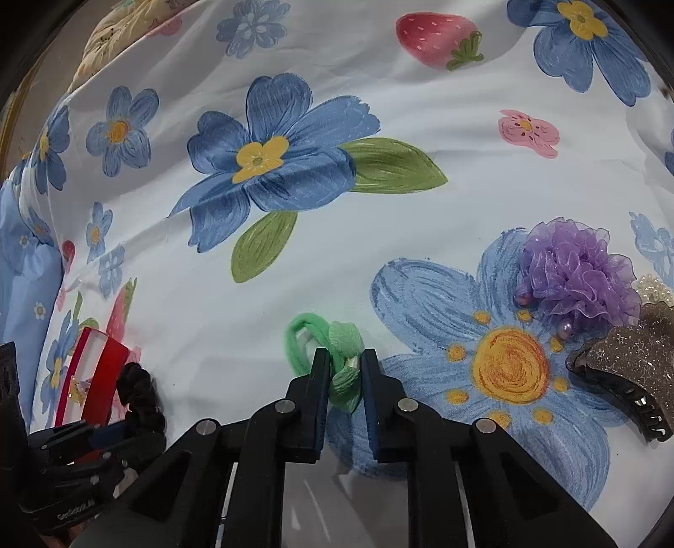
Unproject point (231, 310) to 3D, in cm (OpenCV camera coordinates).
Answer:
(-7.7, 1.5, 17.0)

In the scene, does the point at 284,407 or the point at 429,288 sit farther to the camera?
the point at 429,288

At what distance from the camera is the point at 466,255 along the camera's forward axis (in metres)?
0.145

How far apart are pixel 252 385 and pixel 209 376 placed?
0.037 meters

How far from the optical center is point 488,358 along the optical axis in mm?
107

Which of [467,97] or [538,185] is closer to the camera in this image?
[538,185]

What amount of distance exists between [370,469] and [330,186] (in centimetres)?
20.9

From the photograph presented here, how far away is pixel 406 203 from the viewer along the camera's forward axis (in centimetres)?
18.2

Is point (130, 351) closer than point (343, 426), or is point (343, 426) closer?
point (343, 426)

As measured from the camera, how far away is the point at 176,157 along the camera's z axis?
0.301 meters

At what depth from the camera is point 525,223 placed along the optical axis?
0.143 m

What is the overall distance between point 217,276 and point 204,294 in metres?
0.018

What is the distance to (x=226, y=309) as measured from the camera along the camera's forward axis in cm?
17.2

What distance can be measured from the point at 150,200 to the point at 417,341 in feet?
1.437

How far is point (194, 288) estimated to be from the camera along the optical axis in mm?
197

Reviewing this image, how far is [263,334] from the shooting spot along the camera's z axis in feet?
0.498

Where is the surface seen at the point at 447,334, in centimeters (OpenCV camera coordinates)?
(5.3, 2.2, 12.2)
